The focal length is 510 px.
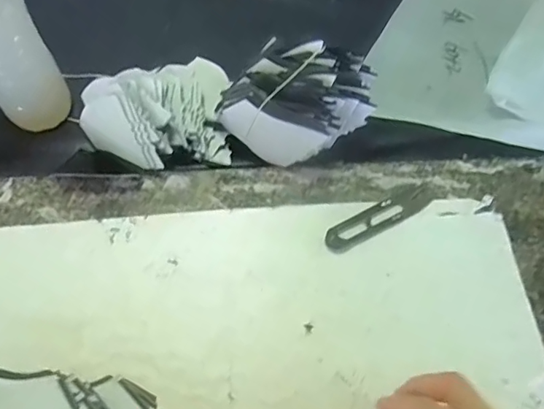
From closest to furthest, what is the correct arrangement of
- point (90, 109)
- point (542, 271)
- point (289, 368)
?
point (289, 368) < point (542, 271) < point (90, 109)

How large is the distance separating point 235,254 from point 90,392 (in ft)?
0.473

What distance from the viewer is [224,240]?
1.382 ft

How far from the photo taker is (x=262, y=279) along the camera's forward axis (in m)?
0.406

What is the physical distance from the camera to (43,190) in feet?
1.458

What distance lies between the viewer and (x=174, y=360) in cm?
37.2

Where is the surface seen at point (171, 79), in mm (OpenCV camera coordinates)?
(-90, -112, 464)

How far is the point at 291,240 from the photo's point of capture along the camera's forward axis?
0.421m

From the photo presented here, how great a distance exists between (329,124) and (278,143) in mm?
47

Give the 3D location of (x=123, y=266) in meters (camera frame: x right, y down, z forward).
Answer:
(-0.118, 0.049, 0.408)

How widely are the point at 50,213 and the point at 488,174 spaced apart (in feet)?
1.258

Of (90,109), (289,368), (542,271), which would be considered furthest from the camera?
(90,109)

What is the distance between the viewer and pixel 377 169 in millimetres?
461

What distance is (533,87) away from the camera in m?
0.495

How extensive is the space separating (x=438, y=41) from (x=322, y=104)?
23.2 cm

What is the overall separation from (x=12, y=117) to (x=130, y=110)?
0.133 meters

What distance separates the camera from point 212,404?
0.357 m

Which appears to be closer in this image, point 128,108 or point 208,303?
point 208,303

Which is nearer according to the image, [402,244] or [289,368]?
[289,368]

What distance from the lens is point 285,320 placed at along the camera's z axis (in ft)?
1.275

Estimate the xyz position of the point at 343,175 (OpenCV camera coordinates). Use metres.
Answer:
(0.063, -0.026, 0.456)

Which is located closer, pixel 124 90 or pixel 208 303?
pixel 208 303

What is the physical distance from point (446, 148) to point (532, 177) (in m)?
0.078
